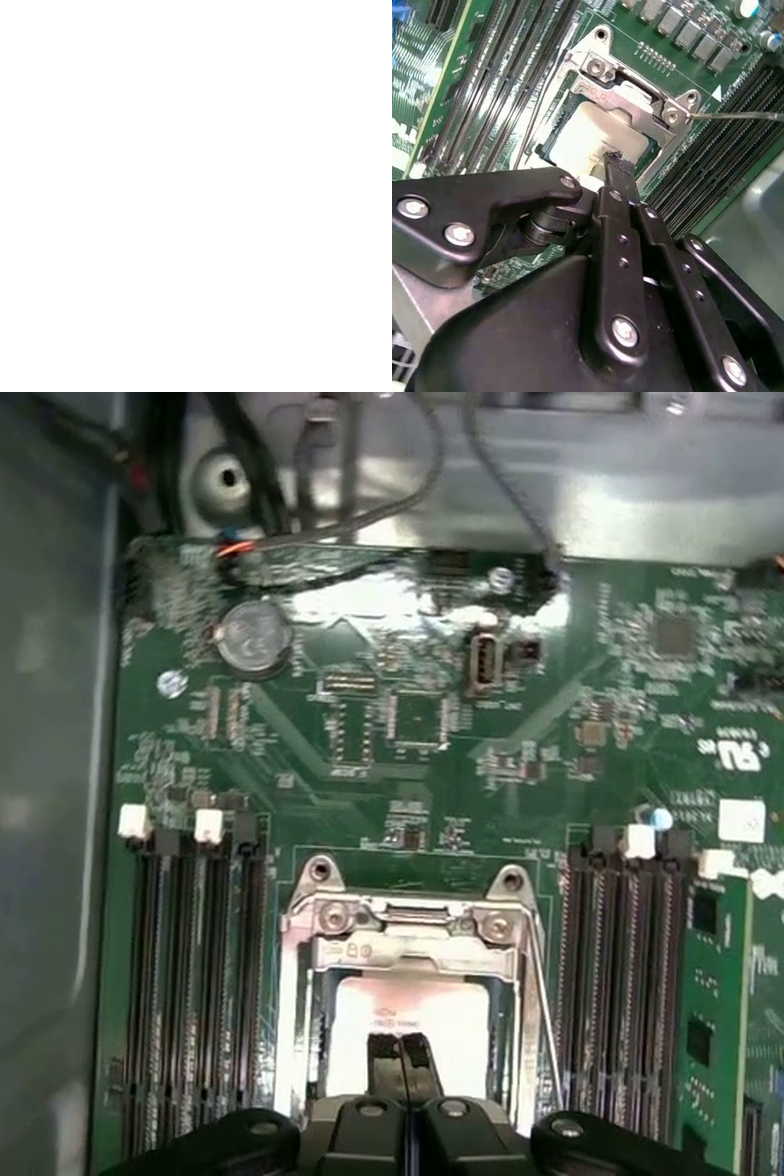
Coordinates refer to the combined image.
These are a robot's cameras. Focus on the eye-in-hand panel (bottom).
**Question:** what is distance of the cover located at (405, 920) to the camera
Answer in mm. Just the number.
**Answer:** 183

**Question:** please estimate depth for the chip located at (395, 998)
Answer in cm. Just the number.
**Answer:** 17.9

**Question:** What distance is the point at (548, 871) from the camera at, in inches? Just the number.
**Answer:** 7.5

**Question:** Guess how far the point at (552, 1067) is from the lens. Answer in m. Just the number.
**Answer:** 0.187

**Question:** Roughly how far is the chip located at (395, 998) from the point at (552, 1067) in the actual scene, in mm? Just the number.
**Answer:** 51

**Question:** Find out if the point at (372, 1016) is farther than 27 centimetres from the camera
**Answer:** no

